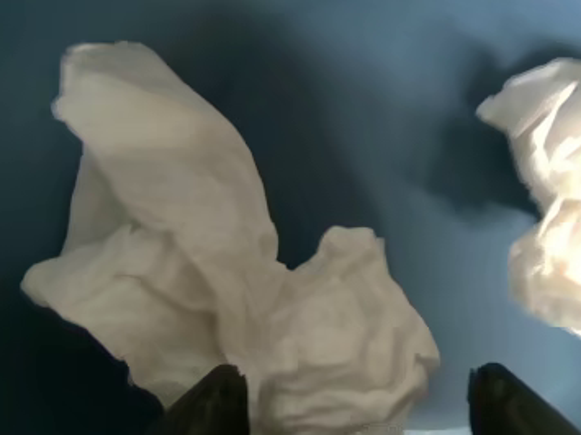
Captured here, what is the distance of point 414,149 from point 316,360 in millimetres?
63

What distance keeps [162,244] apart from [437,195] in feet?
0.223

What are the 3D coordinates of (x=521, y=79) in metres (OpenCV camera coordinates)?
(0.052, -0.031, 0.114)

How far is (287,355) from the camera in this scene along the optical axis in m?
0.092

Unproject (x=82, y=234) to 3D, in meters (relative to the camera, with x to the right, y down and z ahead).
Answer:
(-0.040, 0.003, 0.109)

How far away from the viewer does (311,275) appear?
98mm

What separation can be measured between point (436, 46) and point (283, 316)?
81mm

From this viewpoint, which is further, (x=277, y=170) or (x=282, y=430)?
(x=277, y=170)

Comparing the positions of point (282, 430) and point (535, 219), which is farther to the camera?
point (535, 219)

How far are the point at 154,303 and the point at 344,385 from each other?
3.7 centimetres

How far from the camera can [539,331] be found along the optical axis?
0.127 m

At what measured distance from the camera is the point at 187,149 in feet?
0.347

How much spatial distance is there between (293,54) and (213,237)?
0.057 m

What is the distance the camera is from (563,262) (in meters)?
0.088

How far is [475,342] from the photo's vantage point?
127 mm

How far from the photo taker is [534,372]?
0.126 metres

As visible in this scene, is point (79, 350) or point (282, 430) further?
point (79, 350)

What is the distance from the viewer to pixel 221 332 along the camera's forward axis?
97mm

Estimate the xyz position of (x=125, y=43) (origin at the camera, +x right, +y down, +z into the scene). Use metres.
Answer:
(-0.035, -0.037, 0.117)

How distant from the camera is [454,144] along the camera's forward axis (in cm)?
13.1

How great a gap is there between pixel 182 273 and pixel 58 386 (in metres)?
0.035
